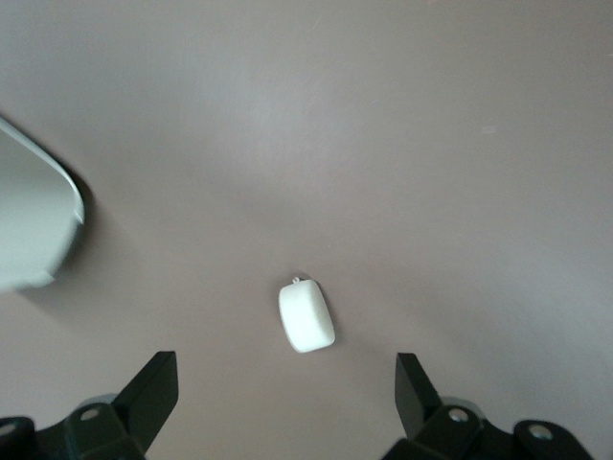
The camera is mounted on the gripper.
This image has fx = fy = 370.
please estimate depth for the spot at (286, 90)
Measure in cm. 34 centimeters
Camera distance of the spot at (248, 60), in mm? 345 millimeters
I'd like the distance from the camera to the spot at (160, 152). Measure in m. 0.37 meters
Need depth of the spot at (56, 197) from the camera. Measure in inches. 14 inches
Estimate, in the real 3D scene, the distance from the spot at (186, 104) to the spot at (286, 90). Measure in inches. 4 inches
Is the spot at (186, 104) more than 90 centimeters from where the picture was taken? No
